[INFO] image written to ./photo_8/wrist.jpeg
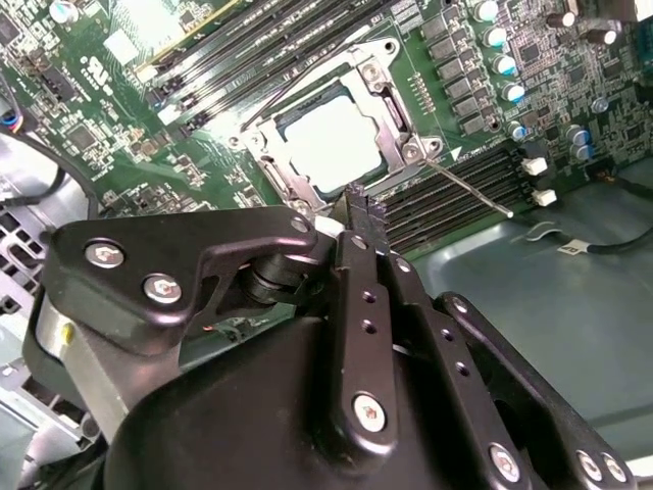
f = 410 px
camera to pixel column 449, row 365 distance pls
8.2cm.

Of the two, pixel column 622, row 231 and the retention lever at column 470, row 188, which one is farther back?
The retention lever at column 470, row 188.

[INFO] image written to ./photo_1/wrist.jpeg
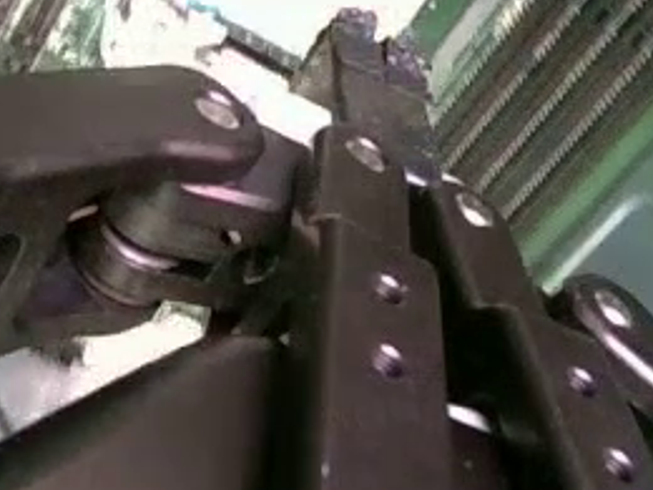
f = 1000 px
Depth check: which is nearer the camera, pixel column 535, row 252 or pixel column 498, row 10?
Pixel column 498, row 10.

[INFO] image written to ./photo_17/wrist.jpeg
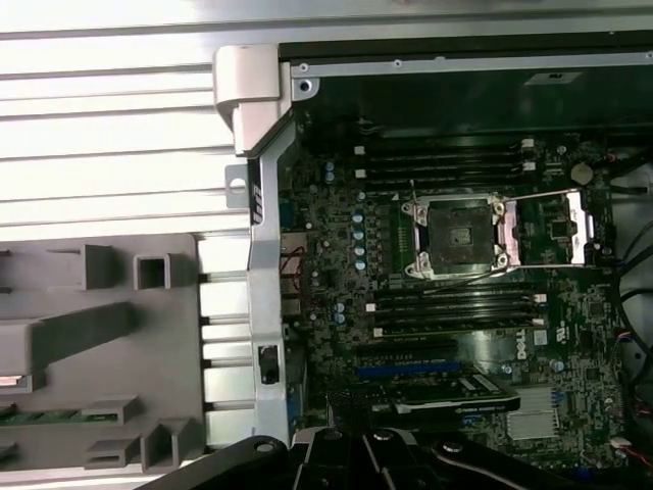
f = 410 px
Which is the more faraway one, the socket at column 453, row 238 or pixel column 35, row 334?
The socket at column 453, row 238.

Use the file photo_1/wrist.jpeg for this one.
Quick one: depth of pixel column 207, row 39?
21.8cm.

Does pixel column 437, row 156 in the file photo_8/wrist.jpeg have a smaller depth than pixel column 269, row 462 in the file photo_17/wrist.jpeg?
No.

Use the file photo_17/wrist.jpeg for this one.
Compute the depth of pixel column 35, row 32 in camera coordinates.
38.1cm.

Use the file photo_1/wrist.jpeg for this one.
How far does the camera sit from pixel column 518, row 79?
22.7cm.

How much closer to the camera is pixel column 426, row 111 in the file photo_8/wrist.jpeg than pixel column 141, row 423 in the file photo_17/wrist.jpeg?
15.6cm.

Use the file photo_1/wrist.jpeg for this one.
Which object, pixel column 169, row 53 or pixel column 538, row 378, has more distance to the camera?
Pixel column 169, row 53.

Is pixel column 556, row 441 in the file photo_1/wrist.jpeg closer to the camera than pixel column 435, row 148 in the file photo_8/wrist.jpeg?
Yes.

